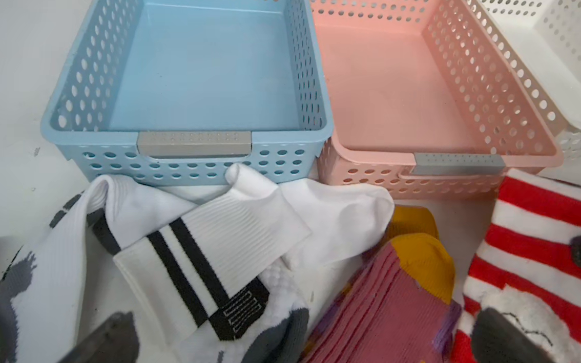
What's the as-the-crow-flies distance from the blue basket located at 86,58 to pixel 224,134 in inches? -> ~5.8 inches
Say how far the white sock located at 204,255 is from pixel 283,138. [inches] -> Straight line: 4.1 inches.
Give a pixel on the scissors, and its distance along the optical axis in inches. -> No scissors in view, so I can't say.
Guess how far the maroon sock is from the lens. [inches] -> It's 10.3 inches away.
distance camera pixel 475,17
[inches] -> Maybe 15.4 inches.
